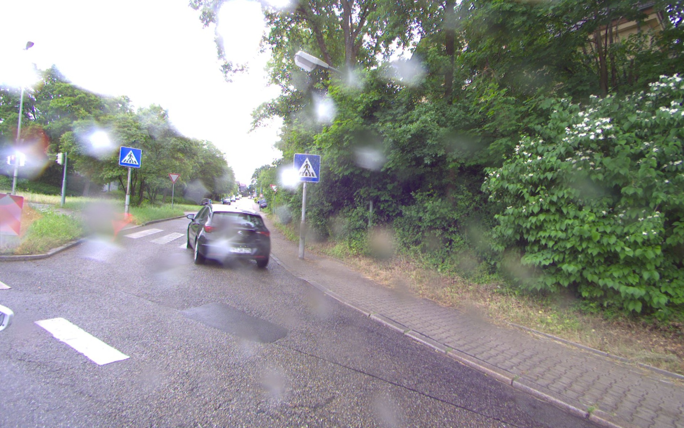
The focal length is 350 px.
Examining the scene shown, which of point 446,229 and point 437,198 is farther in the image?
point 437,198

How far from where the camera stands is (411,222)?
10.0 m

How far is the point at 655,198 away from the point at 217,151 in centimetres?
6898

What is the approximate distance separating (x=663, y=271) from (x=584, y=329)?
4.35 ft

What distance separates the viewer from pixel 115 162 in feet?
61.4

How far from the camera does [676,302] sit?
16.3 ft

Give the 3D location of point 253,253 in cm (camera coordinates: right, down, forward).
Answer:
(-209, 66, 811)

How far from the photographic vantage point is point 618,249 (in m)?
5.08

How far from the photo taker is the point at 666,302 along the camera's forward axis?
4.71 meters

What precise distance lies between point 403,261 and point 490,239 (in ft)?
8.79

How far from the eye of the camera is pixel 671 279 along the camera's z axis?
202 inches

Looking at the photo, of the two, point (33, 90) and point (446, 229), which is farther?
point (33, 90)

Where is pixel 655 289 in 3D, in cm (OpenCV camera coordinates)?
(509, 103, 574)

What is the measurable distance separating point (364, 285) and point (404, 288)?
2.94 ft

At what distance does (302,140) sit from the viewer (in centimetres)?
1390

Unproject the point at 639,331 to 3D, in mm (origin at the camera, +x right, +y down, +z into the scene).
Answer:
(4354, 1523, 5174)

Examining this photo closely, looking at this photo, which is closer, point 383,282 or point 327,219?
point 383,282

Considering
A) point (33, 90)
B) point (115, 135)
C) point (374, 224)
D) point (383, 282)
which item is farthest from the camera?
point (33, 90)

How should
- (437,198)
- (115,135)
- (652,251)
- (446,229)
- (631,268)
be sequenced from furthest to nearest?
1. (115,135)
2. (437,198)
3. (446,229)
4. (631,268)
5. (652,251)

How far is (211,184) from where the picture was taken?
218 feet

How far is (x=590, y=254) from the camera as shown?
17.8 ft

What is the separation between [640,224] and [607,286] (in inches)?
38.4

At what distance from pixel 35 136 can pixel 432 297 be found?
45132mm
